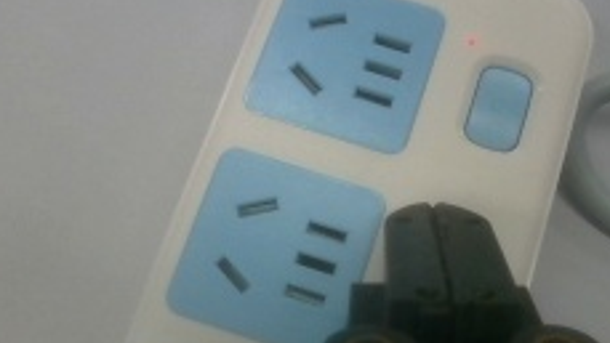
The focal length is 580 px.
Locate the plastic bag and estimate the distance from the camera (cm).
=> Not in the image.
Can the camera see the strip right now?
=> Yes.
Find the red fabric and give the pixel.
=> Not in frame.
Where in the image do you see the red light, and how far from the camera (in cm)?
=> (x=470, y=41), 12 centimeters
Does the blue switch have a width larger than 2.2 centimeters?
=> No.
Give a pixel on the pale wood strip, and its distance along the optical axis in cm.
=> No pale wood strip in view.
